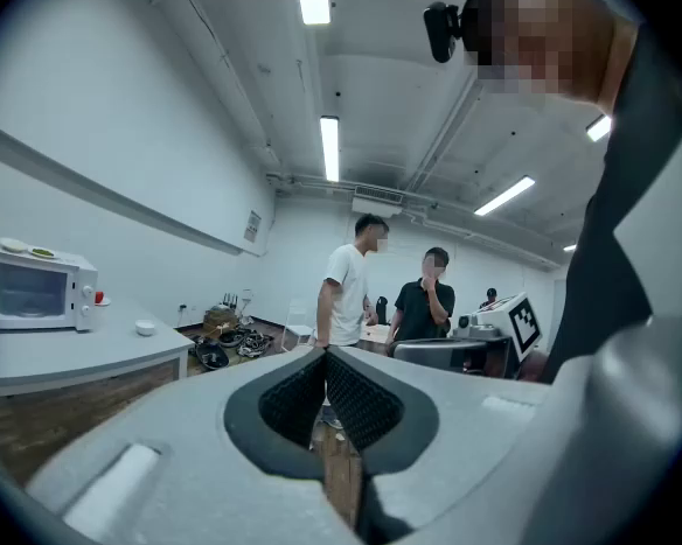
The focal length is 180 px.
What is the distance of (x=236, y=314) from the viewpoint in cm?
322.8

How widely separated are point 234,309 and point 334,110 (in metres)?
3.576

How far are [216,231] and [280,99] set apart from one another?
204.6 cm

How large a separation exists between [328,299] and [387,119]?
246.9 cm

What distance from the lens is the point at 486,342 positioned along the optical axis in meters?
0.158

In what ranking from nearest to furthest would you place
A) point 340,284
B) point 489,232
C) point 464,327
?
point 464,327
point 340,284
point 489,232

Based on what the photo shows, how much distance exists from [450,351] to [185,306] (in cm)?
293.7

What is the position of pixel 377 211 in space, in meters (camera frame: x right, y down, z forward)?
(0.780, -1.265, 3.545)

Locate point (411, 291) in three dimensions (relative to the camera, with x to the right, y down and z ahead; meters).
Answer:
(0.550, 0.148, 1.337)

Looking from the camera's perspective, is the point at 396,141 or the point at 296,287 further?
the point at 296,287

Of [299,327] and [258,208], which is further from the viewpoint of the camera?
[258,208]

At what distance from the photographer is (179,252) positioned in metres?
1.722

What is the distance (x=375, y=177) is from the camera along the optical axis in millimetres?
3215

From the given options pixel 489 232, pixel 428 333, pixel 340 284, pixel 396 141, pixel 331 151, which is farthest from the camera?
pixel 489 232

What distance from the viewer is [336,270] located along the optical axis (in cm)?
107.7

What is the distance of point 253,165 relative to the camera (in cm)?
257.9

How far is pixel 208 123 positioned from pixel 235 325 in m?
3.124

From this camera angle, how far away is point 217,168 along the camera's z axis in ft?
5.968

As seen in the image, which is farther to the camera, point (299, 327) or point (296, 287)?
point (296, 287)

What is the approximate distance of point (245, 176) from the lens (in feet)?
8.120

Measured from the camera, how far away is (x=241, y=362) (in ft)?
6.075

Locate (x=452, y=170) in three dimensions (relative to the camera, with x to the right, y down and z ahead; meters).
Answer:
(2.035, -1.789, 2.627)

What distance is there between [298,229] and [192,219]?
2324 millimetres
